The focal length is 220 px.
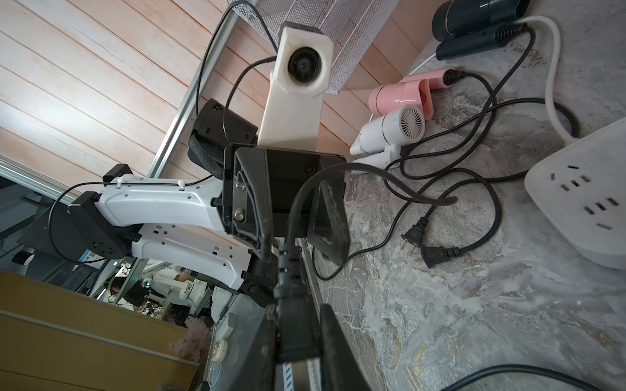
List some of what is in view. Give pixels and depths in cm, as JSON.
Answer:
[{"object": "black plug", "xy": [295, 331], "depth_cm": 7.6}]

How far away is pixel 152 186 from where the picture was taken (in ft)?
1.01

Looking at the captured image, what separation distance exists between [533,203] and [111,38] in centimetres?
85.5

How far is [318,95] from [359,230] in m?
0.33

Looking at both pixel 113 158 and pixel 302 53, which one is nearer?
pixel 302 53

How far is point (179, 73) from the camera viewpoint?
1.880 ft

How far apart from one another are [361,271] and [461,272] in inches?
6.08

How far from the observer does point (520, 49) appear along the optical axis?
32.1 centimetres

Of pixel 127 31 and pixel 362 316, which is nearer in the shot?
pixel 362 316

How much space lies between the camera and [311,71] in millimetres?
143

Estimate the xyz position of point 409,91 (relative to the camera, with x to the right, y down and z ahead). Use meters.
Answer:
(0.207, -0.179, 0.412)

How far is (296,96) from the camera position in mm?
152

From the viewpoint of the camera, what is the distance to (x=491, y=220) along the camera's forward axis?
0.25 meters

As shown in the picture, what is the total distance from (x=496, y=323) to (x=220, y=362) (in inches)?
29.21

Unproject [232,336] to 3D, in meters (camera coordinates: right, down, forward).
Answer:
(-0.215, 0.430, 0.699)

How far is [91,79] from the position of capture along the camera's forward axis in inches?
22.24

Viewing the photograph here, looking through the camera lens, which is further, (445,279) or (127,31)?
(127,31)

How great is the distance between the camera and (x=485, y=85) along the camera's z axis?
327 millimetres
